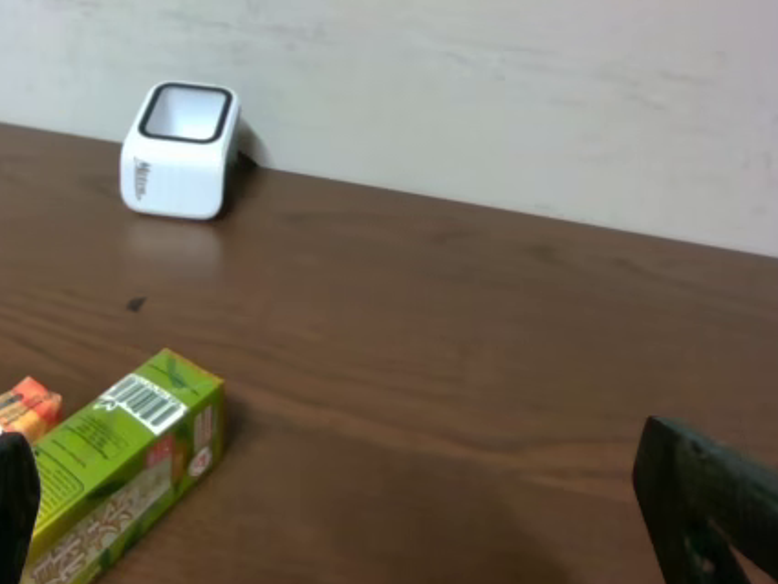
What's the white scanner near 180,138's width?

About 89mm across.

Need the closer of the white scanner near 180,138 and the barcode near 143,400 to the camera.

The barcode is closest.

